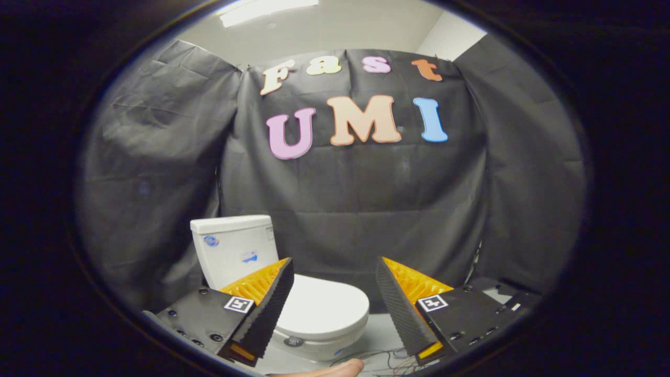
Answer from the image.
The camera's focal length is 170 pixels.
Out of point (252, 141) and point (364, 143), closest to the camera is point (364, 143).
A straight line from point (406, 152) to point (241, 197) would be 949 mm long.
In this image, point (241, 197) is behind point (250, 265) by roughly 341 mm.
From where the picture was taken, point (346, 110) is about 781 mm away.
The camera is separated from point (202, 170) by 729 mm.
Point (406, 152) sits 776 mm from the camera.
